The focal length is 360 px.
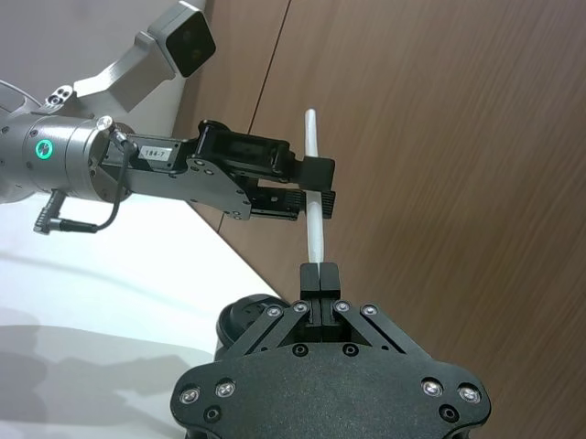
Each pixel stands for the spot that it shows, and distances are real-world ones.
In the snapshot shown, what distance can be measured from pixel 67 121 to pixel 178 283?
1.120 feet

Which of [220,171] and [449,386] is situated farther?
[220,171]

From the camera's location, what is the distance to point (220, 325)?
0.331 metres

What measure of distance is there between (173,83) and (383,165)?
849mm

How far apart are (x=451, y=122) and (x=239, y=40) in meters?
0.607

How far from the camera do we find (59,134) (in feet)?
0.794

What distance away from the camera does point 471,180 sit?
1.286 ft

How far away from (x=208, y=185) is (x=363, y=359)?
0.159m

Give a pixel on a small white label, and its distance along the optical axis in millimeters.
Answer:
[157, 155], 234 millimeters

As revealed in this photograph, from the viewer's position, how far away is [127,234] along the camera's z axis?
64.9 centimetres

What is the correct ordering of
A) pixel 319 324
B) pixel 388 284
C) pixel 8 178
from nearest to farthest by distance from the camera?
pixel 319 324 → pixel 8 178 → pixel 388 284

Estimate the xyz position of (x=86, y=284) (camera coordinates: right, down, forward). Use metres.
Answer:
(-0.275, 0.087, 0.471)

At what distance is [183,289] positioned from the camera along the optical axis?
0.539 metres

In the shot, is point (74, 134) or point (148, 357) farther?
point (148, 357)

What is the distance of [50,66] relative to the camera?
0.882 m

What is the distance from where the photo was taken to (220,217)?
798mm

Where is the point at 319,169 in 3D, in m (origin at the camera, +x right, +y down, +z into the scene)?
(0.015, -0.030, 0.215)

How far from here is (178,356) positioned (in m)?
0.405
